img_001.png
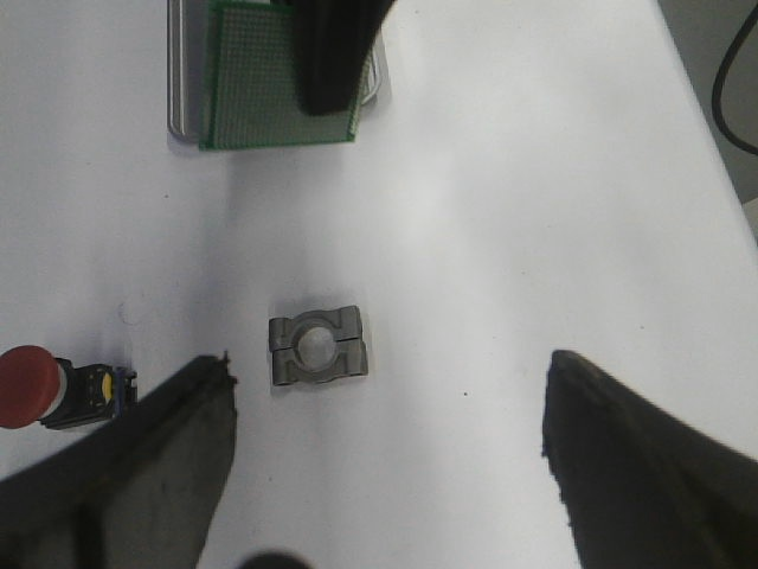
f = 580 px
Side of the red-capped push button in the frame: left.
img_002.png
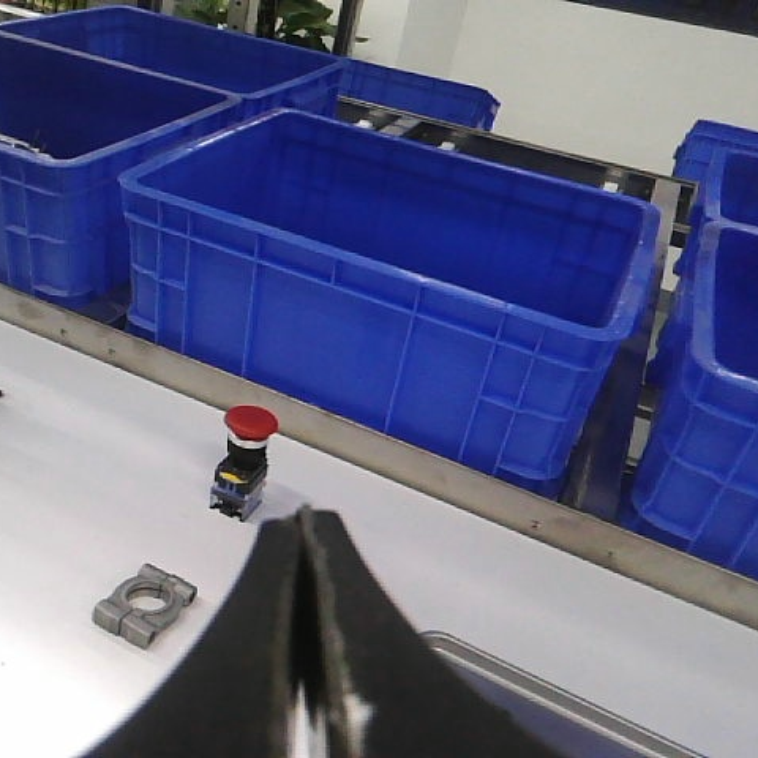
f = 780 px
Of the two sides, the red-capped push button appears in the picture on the left.
